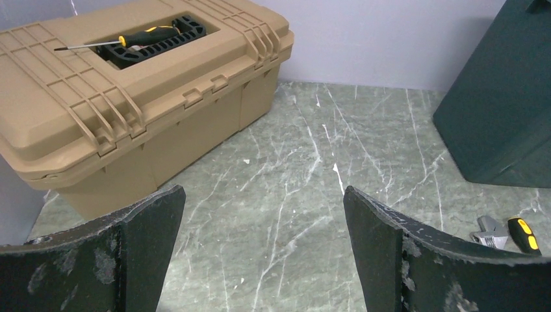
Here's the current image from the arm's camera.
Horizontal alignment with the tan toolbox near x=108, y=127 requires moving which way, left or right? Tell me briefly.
Going by the photo, left.
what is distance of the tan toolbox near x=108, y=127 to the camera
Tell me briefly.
I'd estimate 29.5 centimetres.
